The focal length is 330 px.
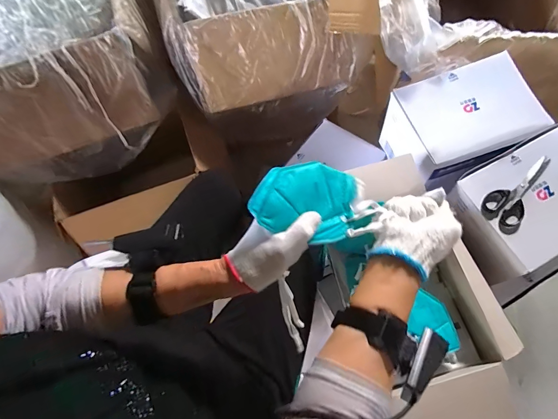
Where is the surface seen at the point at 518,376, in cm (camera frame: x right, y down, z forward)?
(73.9, 51.3, 93.6)

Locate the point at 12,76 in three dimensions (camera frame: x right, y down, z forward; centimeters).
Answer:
(-54.8, -27.6, 74.6)

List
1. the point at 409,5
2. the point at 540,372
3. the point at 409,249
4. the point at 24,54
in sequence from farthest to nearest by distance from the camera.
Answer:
the point at 540,372
the point at 24,54
the point at 409,5
the point at 409,249

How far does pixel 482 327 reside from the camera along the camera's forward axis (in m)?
0.487

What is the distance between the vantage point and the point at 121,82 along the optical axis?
0.802 metres

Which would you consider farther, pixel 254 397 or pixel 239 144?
pixel 239 144

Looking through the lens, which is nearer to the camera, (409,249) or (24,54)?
(409,249)

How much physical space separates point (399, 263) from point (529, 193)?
1.305ft

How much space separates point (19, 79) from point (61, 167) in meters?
0.198

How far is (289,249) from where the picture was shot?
0.353 meters

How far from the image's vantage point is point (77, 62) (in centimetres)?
76.1

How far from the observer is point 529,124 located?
59.5 centimetres

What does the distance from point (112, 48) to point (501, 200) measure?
0.856 m

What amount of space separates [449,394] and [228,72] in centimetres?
80.1

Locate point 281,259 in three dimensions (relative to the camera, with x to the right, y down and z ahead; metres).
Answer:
(0.004, 0.053, 0.354)

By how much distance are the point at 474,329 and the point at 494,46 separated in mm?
615

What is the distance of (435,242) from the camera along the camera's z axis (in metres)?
0.346

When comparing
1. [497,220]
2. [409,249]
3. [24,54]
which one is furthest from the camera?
[24,54]

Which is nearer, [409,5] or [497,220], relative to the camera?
[497,220]

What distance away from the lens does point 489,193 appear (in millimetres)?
553

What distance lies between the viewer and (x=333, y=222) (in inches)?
15.14

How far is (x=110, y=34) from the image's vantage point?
75.9 centimetres

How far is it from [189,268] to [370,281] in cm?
19.8
